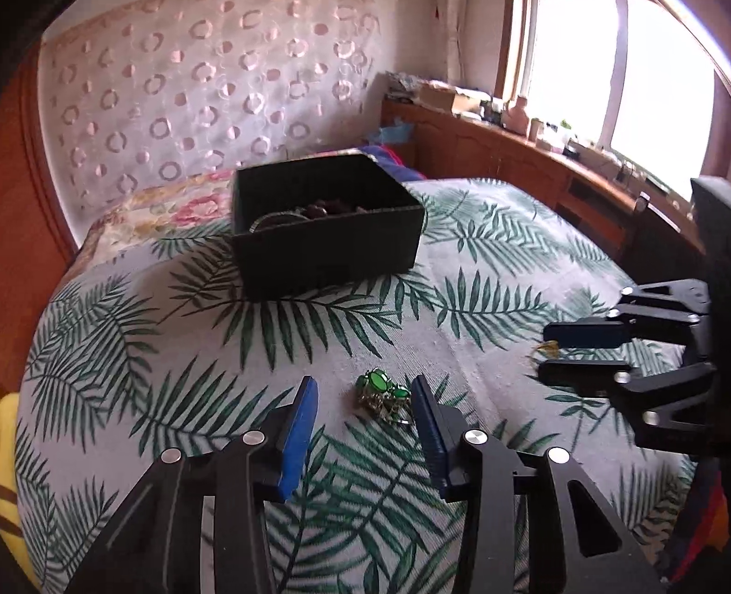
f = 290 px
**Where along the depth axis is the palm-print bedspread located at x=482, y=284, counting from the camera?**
8.5 in.

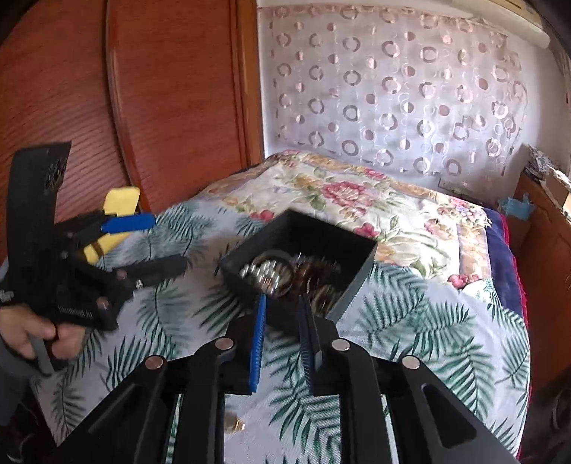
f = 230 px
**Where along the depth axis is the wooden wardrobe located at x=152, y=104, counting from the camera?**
28.3 in.

